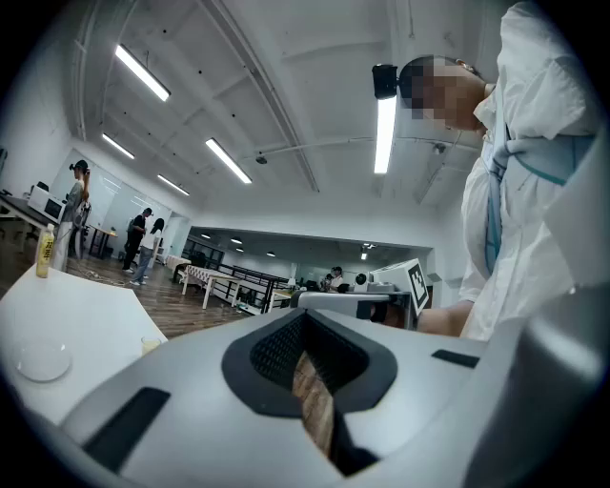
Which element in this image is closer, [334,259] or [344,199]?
[344,199]

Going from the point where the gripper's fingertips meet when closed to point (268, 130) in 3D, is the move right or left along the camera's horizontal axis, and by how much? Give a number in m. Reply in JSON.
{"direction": "left", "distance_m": 0.702}

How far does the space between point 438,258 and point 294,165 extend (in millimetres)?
3761

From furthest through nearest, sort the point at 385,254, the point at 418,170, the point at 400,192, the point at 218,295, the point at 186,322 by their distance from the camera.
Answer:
the point at 385,254 > the point at 218,295 > the point at 400,192 > the point at 418,170 > the point at 186,322

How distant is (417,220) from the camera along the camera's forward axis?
105.50 inches

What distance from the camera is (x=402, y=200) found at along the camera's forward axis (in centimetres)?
288.8

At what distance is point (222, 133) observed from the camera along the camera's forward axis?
2438 millimetres

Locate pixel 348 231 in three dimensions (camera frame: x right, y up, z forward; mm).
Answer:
(973, 237, 3125)

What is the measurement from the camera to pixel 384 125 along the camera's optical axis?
1204mm

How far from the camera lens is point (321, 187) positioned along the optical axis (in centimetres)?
349.1

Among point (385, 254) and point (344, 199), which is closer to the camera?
point (344, 199)

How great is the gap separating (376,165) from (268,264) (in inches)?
164.42

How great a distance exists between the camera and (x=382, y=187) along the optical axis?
8.677 feet

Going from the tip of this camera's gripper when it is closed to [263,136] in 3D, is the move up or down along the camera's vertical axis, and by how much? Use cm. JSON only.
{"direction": "up", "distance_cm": 216.8}

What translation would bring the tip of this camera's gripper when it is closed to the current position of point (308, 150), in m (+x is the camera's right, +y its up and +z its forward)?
(0.063, 1.818, 2.388)

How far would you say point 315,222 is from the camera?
3.423 m

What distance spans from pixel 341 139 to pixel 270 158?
1.670m

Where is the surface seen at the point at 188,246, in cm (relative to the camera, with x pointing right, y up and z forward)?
(-449.1, -18.1, 468.5)

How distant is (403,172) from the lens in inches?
92.83

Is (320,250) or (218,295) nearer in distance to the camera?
(218,295)

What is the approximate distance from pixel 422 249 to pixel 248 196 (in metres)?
4.933

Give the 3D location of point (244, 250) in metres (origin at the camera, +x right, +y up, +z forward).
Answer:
(-2.176, -0.307, 4.985)

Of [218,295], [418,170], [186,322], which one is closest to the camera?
[186,322]

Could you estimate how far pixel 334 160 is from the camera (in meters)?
2.657

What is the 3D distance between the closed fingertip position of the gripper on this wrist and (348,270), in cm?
491.0

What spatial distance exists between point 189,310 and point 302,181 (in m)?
3.775

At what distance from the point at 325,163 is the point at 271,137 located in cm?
122.5
